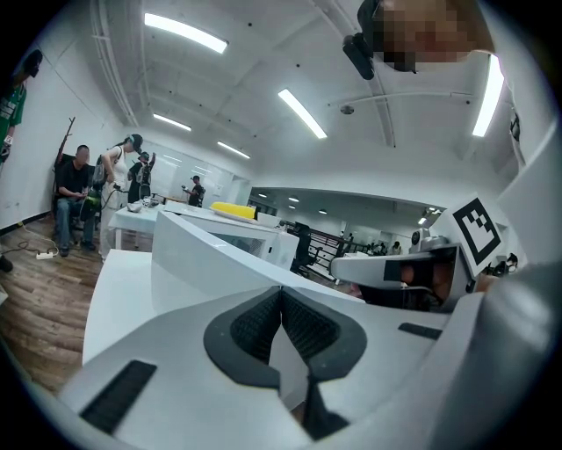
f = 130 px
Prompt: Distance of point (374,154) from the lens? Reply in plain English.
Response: Approximately 2.52 m.

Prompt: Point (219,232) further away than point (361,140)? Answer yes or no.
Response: no

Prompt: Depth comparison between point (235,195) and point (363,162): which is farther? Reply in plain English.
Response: I'd go with point (235,195).

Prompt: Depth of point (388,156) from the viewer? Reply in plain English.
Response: Looks like 2.31 m.

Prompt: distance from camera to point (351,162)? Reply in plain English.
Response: Somewhere near 2.89 m.

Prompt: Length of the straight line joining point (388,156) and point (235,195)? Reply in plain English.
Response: roughly 5.22 m

